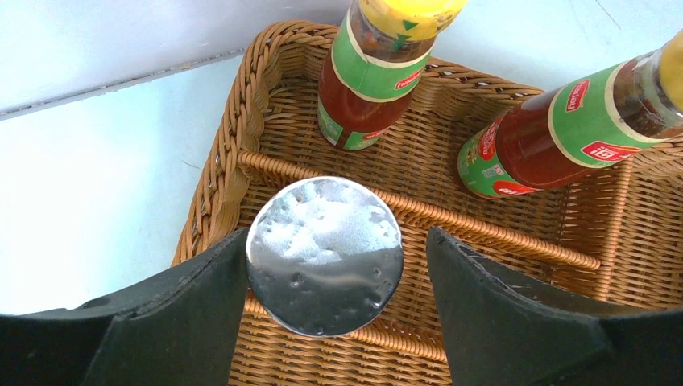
side-to-side offset of the silver-lidded jar at pixel (323,240) from fingertips
Answer in inches. Reply in plain English.
About 0.2 in left, I think.
How far apart are the jaw tips and the yellow cap at pixel (408,19) in inches? Reply in plain English.
Around 3.4 in to the yellow cap at pixel (408,19).
gripper to the wicker tray at pixel (589,235): go left or go right? Reply in plain English.
Should be right.
Tell me the along-axis distance from the gripper's tips to the wicker tray at pixel (589,235). Answer in inches. Reply in plain English.
Approx. 2.1 in.
